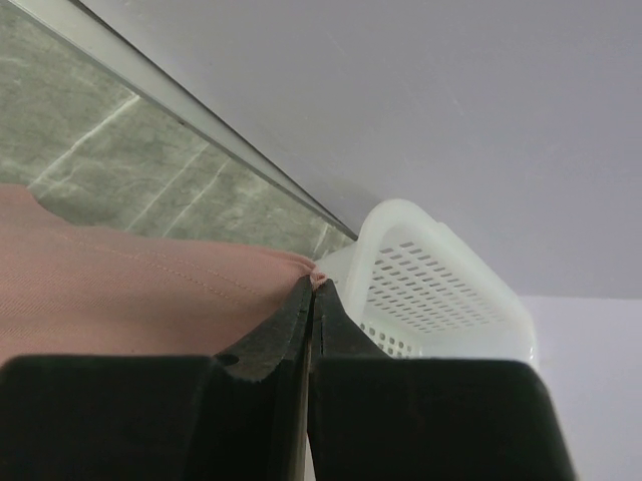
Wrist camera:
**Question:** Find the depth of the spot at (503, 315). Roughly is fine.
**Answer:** About 322 millimetres

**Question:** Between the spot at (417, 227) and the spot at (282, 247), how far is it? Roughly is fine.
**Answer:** About 105 millimetres

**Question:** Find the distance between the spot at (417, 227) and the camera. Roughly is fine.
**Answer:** About 221 millimetres

